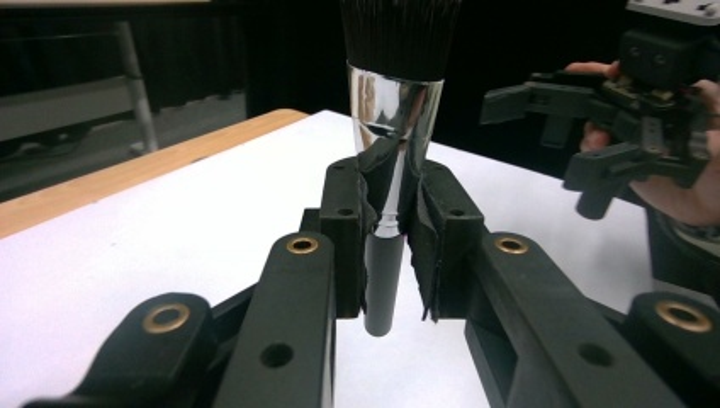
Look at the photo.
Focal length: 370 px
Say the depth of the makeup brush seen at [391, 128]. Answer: 3.3 in.
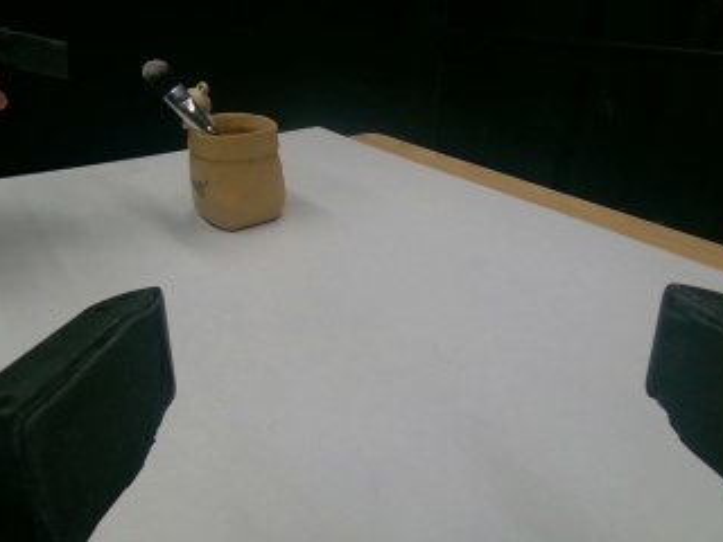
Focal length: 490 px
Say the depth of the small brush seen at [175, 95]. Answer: 14.6 in.
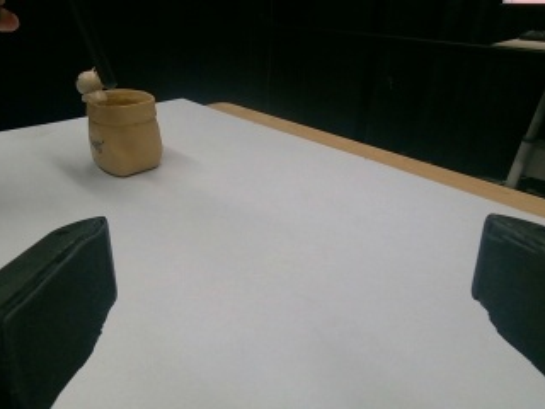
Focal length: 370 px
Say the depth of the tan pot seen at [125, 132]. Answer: 14.8 in.
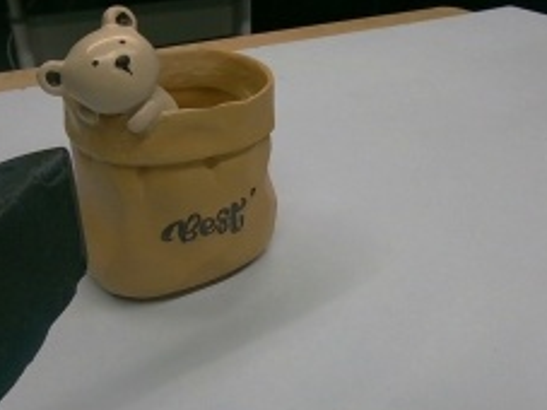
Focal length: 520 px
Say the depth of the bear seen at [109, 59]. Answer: 6.0 in.
